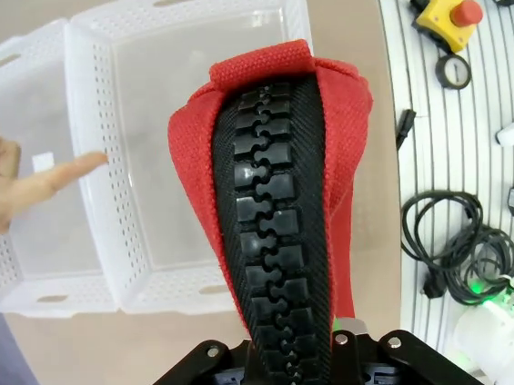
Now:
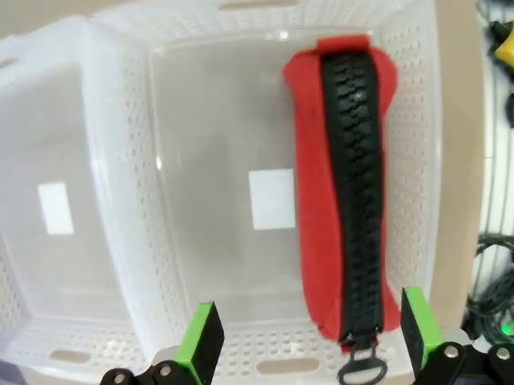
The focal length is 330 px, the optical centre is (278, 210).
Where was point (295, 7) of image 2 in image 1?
out of view
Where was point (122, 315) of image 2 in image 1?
[97, 264]
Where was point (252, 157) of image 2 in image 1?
hidden
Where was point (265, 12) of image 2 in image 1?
[188, 5]
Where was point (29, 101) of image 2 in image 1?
[25, 91]
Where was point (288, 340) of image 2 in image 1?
hidden
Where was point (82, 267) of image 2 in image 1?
[64, 223]
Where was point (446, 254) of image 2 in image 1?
[370, 189]
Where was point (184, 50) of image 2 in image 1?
[138, 42]
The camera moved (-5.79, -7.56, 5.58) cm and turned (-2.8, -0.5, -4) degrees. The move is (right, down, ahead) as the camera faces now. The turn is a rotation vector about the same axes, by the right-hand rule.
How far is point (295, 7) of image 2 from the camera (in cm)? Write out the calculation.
In image 1: out of view, so can't triangulate
Depth ≈ 18.6 cm
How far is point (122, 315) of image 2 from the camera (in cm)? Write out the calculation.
In image 1: (97, 264)
Lens distortion: too large to triangulate
Depth ≈ 30.1 cm
